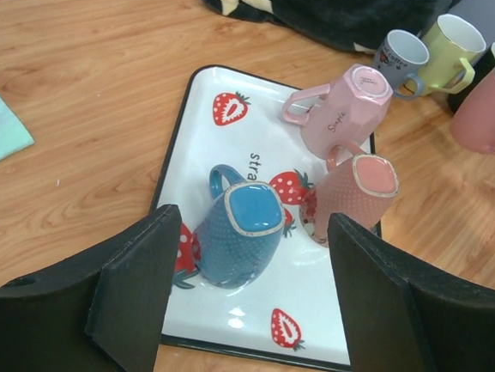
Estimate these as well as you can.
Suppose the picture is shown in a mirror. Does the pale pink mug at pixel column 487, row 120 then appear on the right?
no
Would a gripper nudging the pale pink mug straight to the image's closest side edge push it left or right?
right
